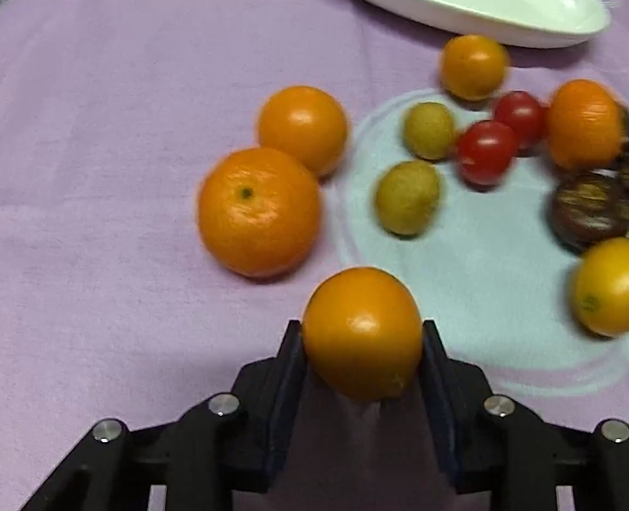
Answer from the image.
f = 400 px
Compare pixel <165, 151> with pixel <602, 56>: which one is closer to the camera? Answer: pixel <165, 151>
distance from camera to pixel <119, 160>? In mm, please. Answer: 170 millimetres
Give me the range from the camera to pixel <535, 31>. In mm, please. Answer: 182 millimetres
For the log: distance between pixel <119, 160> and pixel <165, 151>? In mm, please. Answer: 24 millimetres
